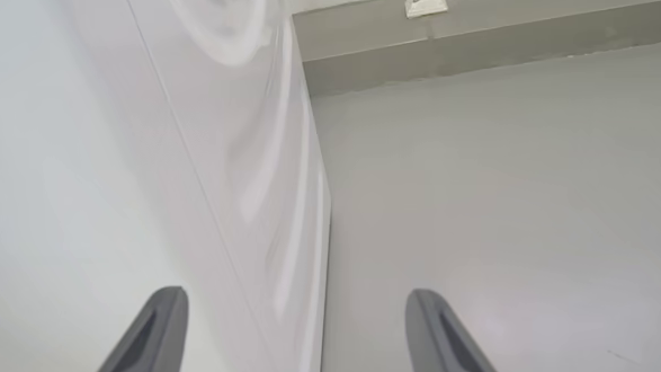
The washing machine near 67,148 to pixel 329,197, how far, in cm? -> Looks like 54.3 cm.
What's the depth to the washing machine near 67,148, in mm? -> Its depth is about 206 mm.
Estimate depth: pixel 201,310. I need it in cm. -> 26.3 cm from the camera.
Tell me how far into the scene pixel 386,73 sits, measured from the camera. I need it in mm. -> Somewhere near 980 mm.
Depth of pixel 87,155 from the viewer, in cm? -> I'd say 20.8 cm.
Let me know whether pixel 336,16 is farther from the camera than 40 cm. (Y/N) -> Y
